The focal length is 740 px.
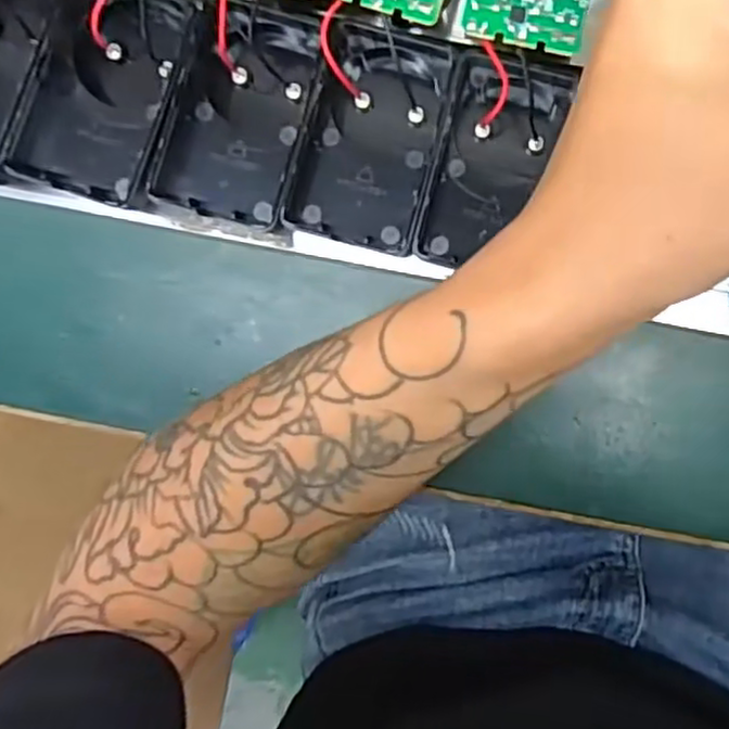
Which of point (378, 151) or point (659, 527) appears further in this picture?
point (659, 527)

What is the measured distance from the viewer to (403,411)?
208 mm

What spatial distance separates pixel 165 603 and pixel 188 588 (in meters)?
0.010

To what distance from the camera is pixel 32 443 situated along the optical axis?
1.373 ft

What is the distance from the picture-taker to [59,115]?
0.840 feet

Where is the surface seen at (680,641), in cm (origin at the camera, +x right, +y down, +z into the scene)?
(19.3, 16.7, 43.7)

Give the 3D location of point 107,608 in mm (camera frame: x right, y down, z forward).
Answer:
(-81, 79, 279)

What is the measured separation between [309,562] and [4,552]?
0.709ft

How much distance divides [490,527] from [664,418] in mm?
192

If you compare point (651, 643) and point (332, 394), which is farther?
point (651, 643)

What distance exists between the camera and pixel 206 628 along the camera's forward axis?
0.960 ft

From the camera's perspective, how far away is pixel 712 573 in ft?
1.553

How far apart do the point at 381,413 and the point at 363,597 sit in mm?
307

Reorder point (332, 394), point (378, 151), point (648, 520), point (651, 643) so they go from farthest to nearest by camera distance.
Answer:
point (651, 643)
point (648, 520)
point (378, 151)
point (332, 394)

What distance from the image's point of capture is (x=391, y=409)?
0.208 m

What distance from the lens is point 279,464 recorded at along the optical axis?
0.236 metres

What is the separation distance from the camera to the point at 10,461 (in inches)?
16.17

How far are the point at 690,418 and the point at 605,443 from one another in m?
0.039

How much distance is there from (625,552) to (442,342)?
356mm

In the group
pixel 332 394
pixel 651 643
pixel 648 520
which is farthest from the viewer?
pixel 651 643

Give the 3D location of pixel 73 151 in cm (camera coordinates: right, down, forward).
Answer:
(-9.3, -7.2, 25.9)

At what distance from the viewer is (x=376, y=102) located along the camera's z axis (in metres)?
0.251

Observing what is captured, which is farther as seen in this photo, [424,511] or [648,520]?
[424,511]
